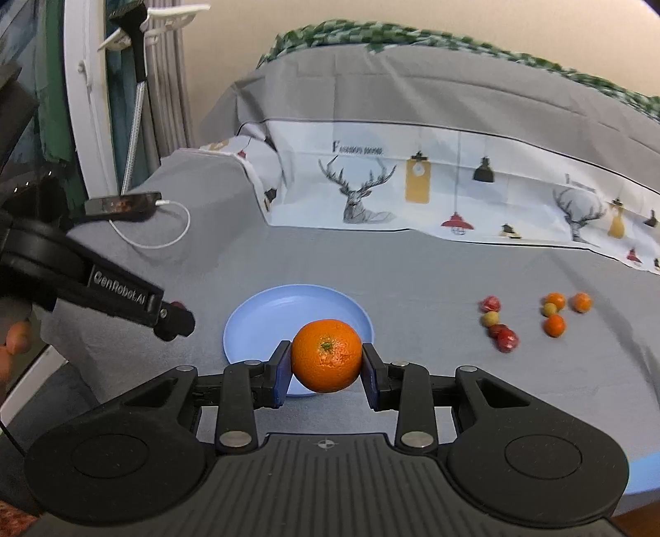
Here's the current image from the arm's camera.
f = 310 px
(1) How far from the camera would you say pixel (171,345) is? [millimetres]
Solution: 351 mm
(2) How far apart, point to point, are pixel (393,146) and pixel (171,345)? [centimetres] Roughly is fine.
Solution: 64 cm
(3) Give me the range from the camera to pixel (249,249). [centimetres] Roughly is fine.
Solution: 58 cm
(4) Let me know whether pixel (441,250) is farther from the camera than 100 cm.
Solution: No
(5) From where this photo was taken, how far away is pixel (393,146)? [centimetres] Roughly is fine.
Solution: 69 cm
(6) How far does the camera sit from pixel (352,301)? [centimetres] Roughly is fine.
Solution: 44 cm
